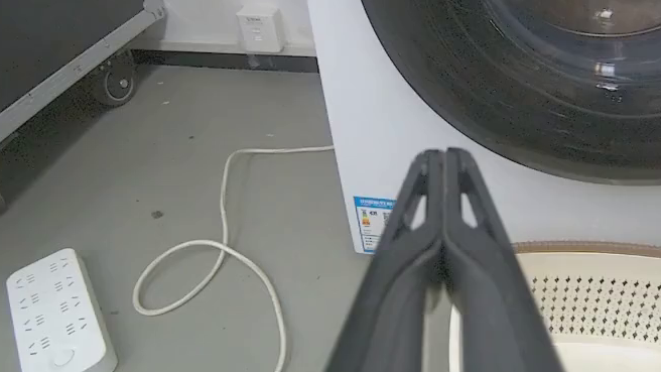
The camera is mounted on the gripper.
Say how much deeper the surface at (303, 251) sits than the surface at (346, 135). Report lengths in inches.
8.5 inches.
What's the distance between the surface at (346, 135) and the surface at (446, 103)? Report lengths in inches.
I'd say 6.0 inches.
Report the point-to-point distance between the surface at (543, 5) and the surface at (303, 251). Report lengths in inches.
Best guess: 20.3 inches.
I want to know how far the surface at (369, 29) is from the surface at (332, 39). Report lengths in inches.
~1.7 inches
Guess how far the surface at (332, 39) is from the lens. Report lengths in inches.
19.8 inches.
Along the viewing direction, how far away is the surface at (446, 103)? Report lengths in inches.
I'd estimate 18.4 inches.
